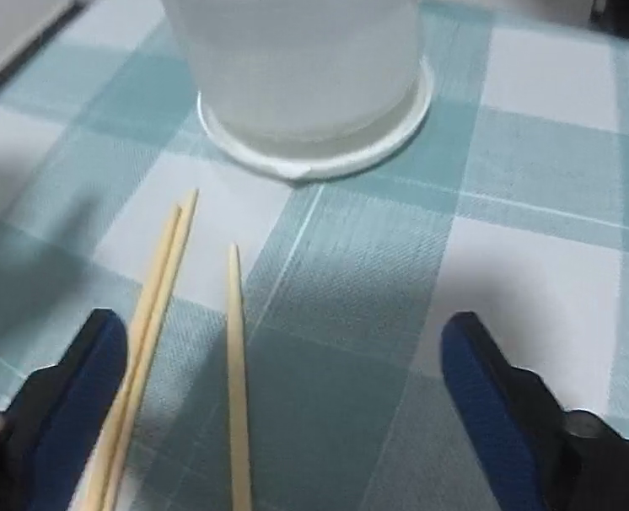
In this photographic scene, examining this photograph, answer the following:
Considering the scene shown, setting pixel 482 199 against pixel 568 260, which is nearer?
pixel 568 260

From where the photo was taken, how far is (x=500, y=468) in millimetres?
81

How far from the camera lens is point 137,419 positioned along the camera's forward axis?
0.179m

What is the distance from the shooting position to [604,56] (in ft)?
0.828

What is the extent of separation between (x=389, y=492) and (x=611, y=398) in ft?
0.278

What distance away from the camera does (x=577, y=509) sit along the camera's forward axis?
58mm

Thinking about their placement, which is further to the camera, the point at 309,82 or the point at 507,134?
the point at 507,134

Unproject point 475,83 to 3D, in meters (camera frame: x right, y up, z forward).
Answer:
(0.086, 0.087, 0.252)

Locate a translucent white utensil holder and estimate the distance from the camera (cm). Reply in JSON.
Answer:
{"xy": [300, 1], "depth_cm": 14.9}

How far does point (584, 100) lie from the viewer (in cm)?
23.7

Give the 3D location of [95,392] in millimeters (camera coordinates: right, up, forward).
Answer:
(-41, -28, 92)

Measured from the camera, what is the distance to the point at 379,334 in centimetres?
18.9

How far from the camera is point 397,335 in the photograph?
0.188m

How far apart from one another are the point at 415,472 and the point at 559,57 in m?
0.229

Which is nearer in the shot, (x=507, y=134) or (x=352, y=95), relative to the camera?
(x=352, y=95)

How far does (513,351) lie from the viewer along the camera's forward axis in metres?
0.178

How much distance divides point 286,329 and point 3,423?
0.130 metres
